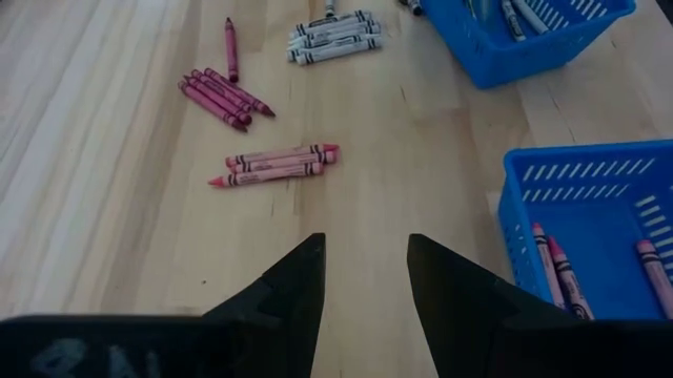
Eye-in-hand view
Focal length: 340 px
Question: If a visual-servo error is the magenta crayon at (650,260)'s pixel position minus the maroon crayon at (260,106)'s, does the x part of that error point right or left?
Answer: Right.

Question: A curtain drawn across the picture starting from the right side would cover which first, the magenta crayon at (650,260) or the pink crayon at (309,169)?
Answer: The magenta crayon.

Question: Were the photo printed and hung upside down on a wall, which of the magenta crayon at (650,260) or the pink crayon at (309,169) would be seen nearer the ceiling?
Answer: The magenta crayon.

Question: Is the maroon crayon at (260,106) in the direction the gripper goes when it moves left in the camera image?
Answer: Yes.

